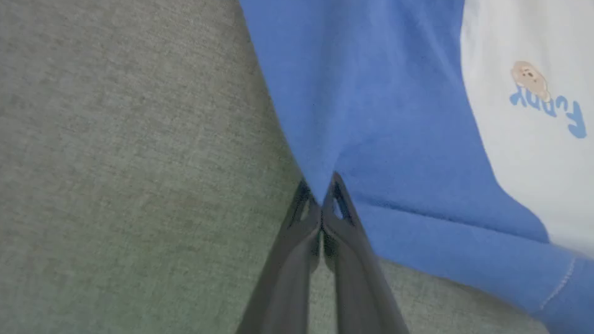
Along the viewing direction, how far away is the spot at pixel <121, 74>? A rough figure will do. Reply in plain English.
The depth is 0.11 meters.

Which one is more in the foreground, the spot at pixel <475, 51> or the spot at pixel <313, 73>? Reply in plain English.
The closer one is the spot at pixel <313, 73>.

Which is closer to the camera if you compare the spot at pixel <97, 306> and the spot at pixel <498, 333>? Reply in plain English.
The spot at pixel <97, 306> is nearer.

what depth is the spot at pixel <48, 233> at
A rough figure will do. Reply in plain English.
Approximately 0.11 meters.

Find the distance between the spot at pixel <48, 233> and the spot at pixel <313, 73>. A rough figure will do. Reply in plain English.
0.11 meters or so.

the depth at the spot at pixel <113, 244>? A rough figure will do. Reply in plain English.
Maybe 0.11 meters.

